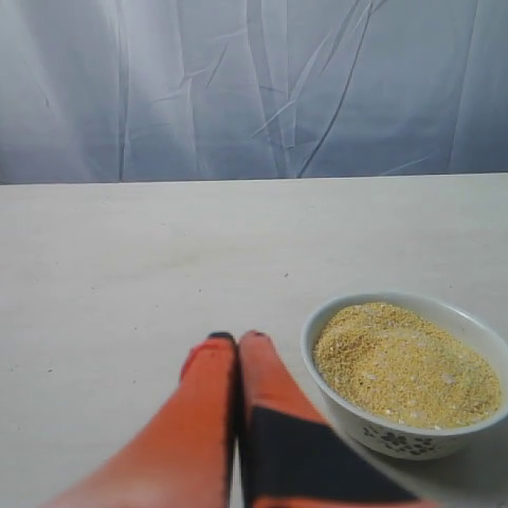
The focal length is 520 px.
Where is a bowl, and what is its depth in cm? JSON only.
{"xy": [389, 438], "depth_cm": 27.9}
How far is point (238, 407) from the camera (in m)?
0.10
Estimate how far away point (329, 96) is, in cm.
76.6
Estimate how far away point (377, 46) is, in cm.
73.5
